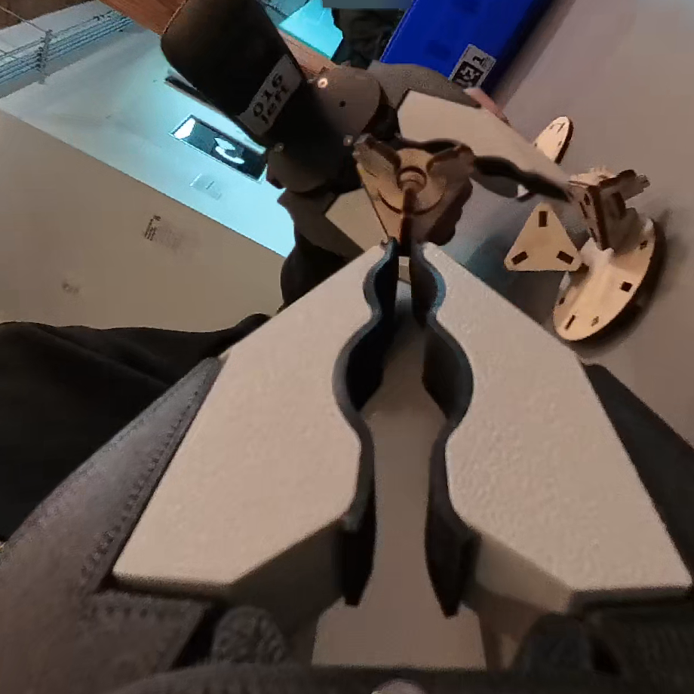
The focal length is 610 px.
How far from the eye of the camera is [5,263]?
4672 millimetres

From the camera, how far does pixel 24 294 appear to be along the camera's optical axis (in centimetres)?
474.2

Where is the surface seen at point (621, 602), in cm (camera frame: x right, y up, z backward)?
(2.9, -2.6, -6.3)

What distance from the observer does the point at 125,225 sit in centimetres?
456.5

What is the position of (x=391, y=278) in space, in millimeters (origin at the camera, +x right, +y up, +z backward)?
(10, 15, -126)

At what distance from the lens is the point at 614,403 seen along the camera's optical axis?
0.277ft

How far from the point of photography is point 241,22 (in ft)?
0.797

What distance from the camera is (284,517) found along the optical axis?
7.3cm

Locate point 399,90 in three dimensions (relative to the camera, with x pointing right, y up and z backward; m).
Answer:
(0.026, 0.128, -0.289)

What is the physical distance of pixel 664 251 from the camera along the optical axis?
193 mm

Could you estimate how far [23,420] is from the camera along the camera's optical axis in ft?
1.527

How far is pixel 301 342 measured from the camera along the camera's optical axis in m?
0.100
